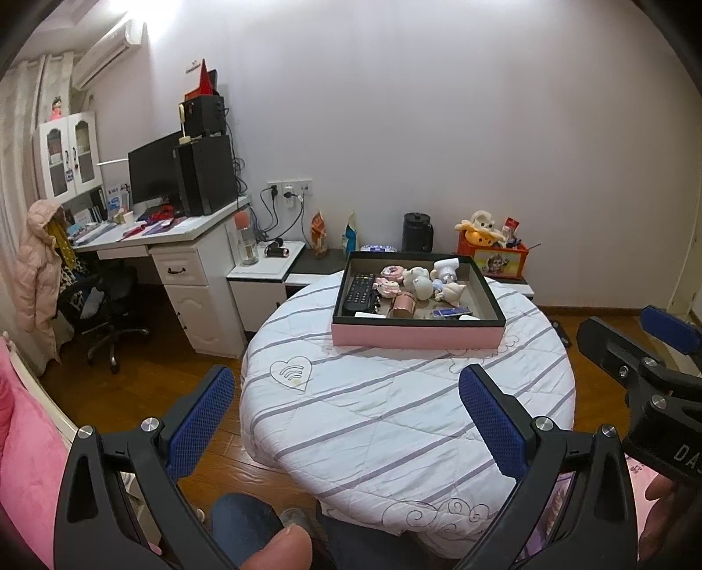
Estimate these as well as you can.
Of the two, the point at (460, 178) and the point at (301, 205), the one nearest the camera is the point at (460, 178).
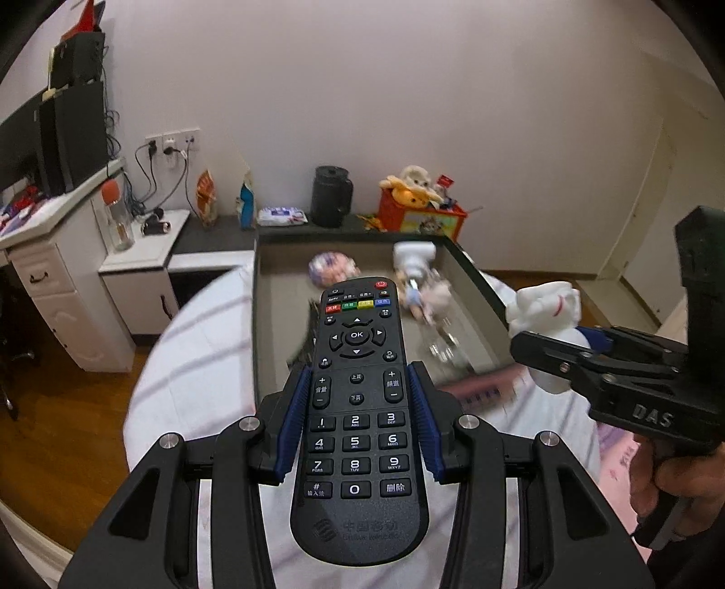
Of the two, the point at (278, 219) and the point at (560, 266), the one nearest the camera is the point at (278, 219).
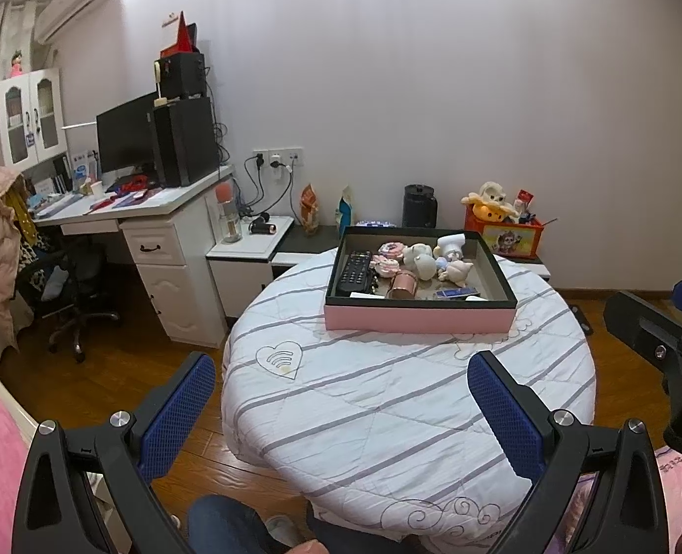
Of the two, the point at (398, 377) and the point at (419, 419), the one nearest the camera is the point at (419, 419).
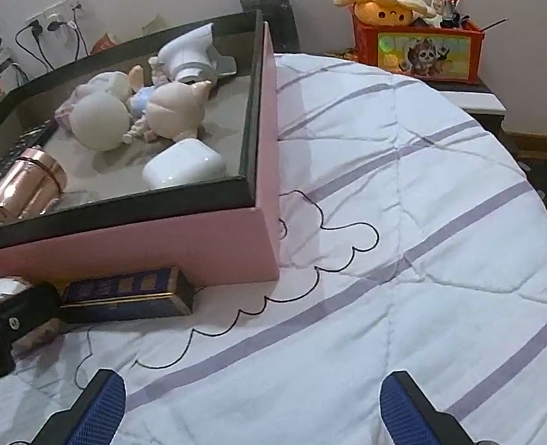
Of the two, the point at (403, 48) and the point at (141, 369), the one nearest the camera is the point at (141, 369).
